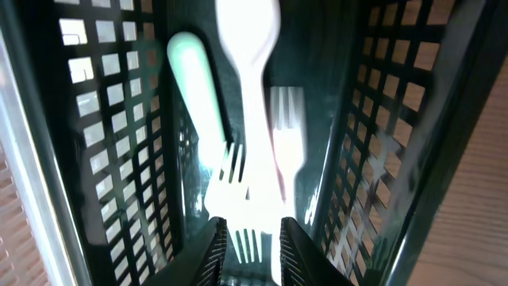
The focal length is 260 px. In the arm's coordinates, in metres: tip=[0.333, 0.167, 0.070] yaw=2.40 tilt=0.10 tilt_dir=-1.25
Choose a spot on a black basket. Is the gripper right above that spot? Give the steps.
Black basket: at (392, 60)
Going straight down, the gripper lands at: (261, 162)
Error right in the picture ≈ 0.050 m
Error up in the picture ≈ 0.061 m
Picture right, in the arm's axes = (cos(yaw), sin(yaw)) = (cos(2.40), sin(2.40)) = (-0.737, 0.675)
Picture up, in the arm's axes = (-sin(yaw), cos(yaw)) = (-0.675, -0.737)
Move = error right * picture right + error up * picture up = 0.050 * (-0.737, 0.675) + 0.061 * (-0.675, -0.737) = (-0.078, -0.011) m
New position = tip + move = (0.333, 0.167) + (-0.078, -0.011) = (0.255, 0.156) m
Length of the move = sqrt((-0.078)^2 + (-0.011)^2) = 0.079 m
Lined up (within 0.02 m)? 0.079 >= 0.02, so no
